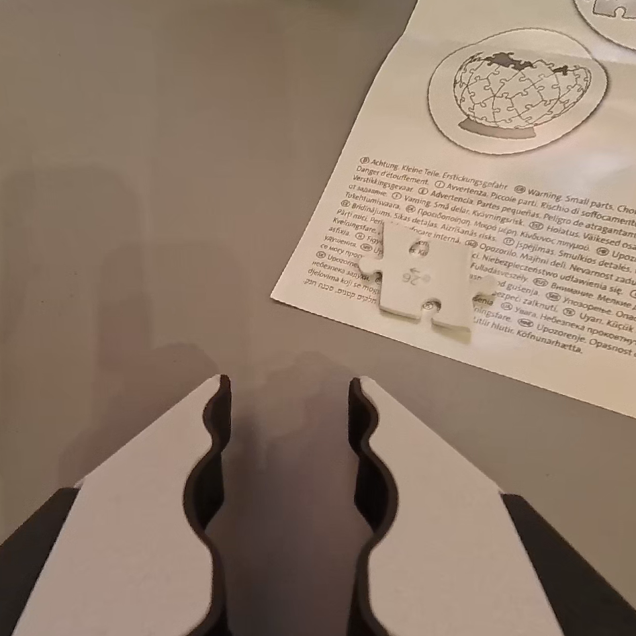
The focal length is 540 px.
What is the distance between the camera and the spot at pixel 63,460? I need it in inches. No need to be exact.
Depth: 6 in.
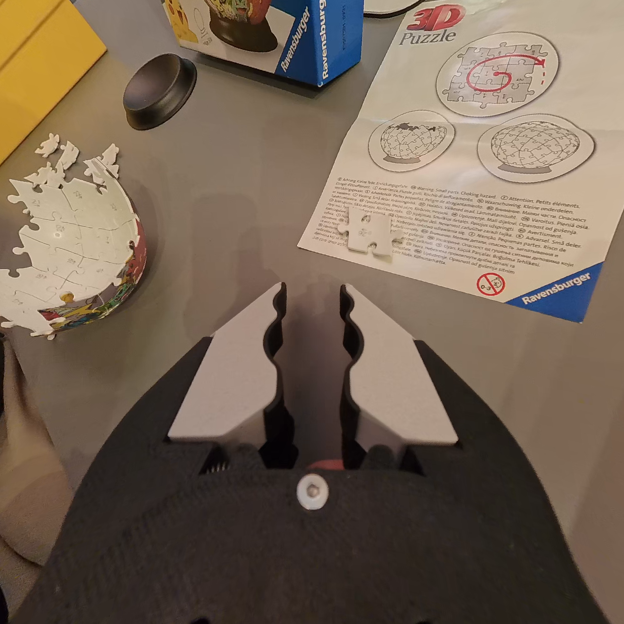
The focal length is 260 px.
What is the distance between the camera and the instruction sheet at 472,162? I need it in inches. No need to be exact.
Depth: 6 in.
